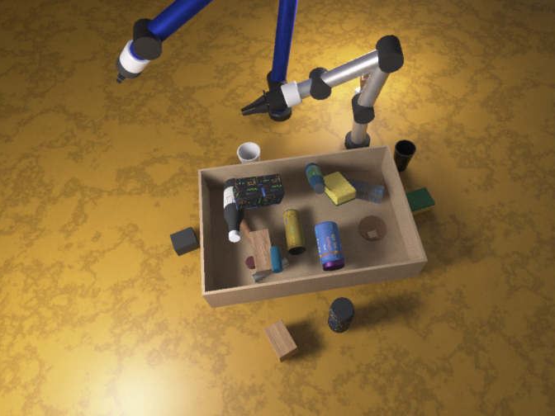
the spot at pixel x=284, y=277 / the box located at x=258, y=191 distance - 0.265m
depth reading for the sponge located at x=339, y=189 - 1.175m
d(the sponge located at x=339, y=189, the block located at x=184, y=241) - 0.486m
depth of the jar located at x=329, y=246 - 1.059m
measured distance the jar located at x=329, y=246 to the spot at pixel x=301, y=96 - 0.477m
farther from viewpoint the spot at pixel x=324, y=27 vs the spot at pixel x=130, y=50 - the spot at pixel x=324, y=27
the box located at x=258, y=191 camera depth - 1.116m
